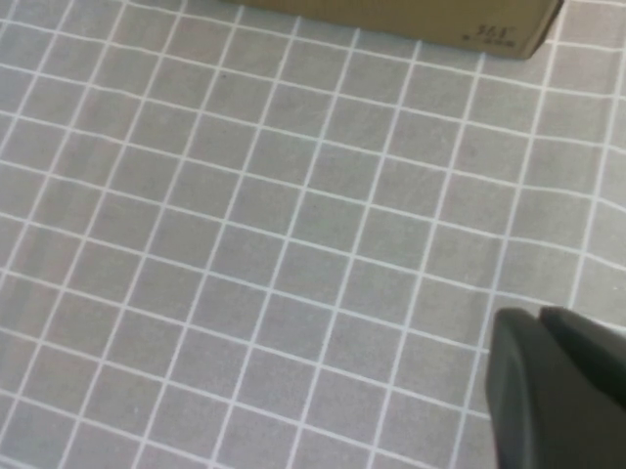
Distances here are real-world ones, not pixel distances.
Distance of point <594, 373> relative to point <176, 312>? Reply in plain English.
~36.1 centimetres
i need the depth for point <450, 444>
Reply in plain English.
36.9 centimetres, roughly.
Between point <450, 444> and point <137, 165>, what's the distance? Reply in plain English.
Just about 29.6 centimetres.
